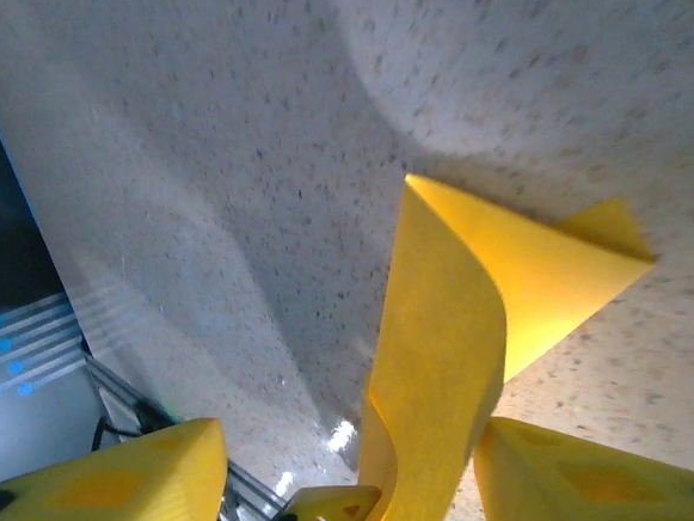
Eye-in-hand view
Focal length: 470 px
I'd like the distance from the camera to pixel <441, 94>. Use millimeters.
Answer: About 142 mm from the camera.
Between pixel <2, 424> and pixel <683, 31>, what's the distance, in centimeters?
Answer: Estimated: 83.5 cm.
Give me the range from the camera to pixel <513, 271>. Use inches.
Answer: 5.5 in.
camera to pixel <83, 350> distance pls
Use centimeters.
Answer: About 71.5 cm from the camera.
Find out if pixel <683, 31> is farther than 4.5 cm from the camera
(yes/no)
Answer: yes
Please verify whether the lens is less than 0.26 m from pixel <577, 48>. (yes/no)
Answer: yes
